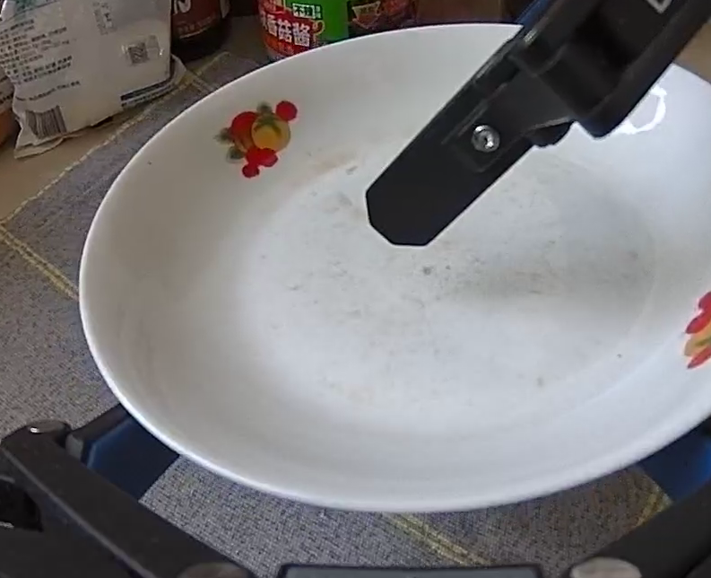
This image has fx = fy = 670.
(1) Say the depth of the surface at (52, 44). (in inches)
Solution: 12.3 in
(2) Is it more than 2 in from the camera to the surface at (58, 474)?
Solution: yes
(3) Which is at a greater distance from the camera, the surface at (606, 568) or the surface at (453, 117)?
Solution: the surface at (453, 117)
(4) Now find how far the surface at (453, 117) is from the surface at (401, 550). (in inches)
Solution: 5.6 in
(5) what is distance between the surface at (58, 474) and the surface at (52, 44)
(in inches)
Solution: 11.8 in
